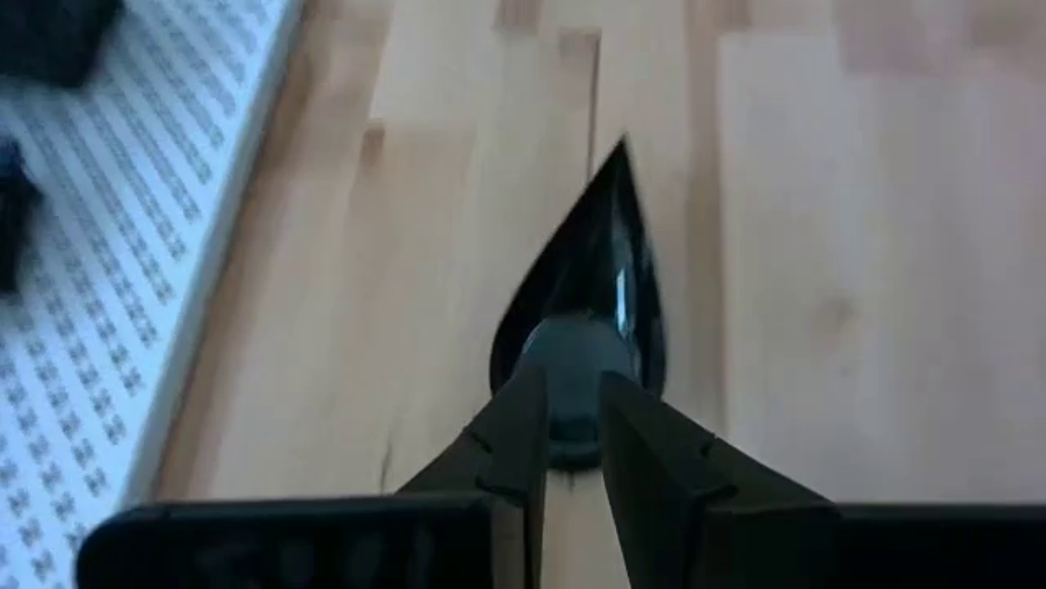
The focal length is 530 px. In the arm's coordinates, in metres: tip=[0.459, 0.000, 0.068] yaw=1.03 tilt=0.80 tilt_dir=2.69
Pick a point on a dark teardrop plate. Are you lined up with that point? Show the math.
Dark teardrop plate: at (582, 328)
Going straight down, the gripper lands at: (578, 430)
Gap right in the image ≈ 0.002 m
Gap up in the image ≈ 0.027 m
Image right, in the arm's axes = (cos(yaw), sin(yaw)) = (cos(1.03), sin(1.03)) = (0.515, 0.857)
Image up, in the arm's axes = (-sin(yaw), cos(yaw)) = (-0.857, 0.515)
Move = gap right · image right + gap up · image up = 0.002 · (0.515, 0.857) + 0.027 · (-0.857, 0.515) = (-0.022, 0.016) m
New position = tip + move = (0.459, 0.000) + (-0.022, 0.016) = (0.437, 0.016) m
Length of the move = √((-0.022)² + 0.016²) = 0.027 m
Lined up (within 0.02 m)? 0.027 ≥ 0.02, so no
